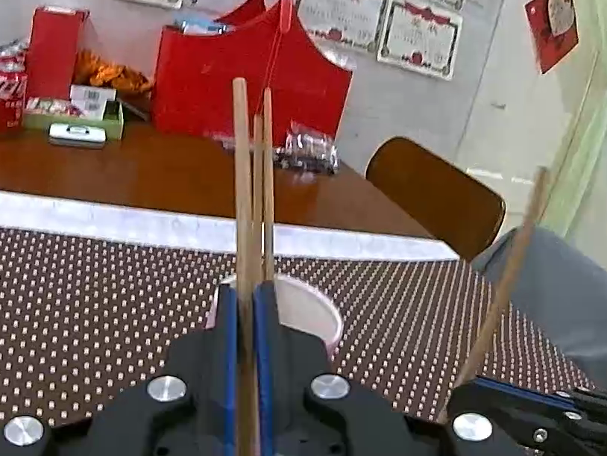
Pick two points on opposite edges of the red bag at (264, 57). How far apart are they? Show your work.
Actual size: about 39.1 cm
Edges: (159, 45), (343, 67)
Apparent size = sqrt((343 - 159)^2 + (67 - 45)^2) = 185 px
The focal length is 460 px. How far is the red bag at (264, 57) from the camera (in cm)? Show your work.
Distance from the camera = focal length * actual size / apparent size = 460 * 39.1 / 185 = 97.2 cm
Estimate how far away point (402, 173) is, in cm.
107.1
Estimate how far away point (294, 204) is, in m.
0.73
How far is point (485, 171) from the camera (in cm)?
164.0
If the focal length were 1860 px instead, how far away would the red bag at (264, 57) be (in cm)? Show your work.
Distance from the camera = focal length * actual size / apparent size = 1860 * 39.1 / 185 = 393.1 cm
